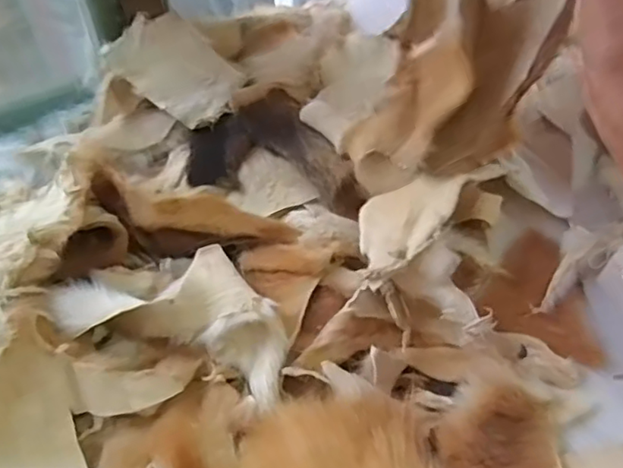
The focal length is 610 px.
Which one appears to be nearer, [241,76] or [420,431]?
[420,431]

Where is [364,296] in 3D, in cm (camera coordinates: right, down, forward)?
(4.2, 4.8, 45.4)

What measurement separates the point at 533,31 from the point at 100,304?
1.174ft

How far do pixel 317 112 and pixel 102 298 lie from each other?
0.239 metres

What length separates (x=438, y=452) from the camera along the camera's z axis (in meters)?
0.398

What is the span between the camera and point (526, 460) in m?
0.398

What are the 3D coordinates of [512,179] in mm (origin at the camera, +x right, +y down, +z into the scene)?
(174, -46, 508)

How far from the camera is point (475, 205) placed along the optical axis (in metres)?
0.502

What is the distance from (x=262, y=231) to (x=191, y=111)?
0.481 feet

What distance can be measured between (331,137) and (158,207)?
6.15 inches

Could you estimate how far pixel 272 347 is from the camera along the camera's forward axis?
17.26 inches

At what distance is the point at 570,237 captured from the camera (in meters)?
0.480

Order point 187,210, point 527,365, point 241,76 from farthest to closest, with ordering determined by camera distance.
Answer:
point 241,76 → point 187,210 → point 527,365

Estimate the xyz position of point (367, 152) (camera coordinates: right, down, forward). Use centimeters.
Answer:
(4.7, -6.5, 48.7)

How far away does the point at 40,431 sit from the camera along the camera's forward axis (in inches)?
16.87

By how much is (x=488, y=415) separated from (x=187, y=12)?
4.559 ft

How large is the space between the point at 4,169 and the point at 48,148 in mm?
41

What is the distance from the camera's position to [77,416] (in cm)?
43.5

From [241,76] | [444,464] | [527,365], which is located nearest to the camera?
[444,464]

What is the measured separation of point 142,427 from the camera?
0.432m

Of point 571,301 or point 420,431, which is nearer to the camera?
point 420,431

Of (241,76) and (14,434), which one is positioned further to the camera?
(241,76)

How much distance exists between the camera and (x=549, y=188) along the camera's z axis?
0.507m
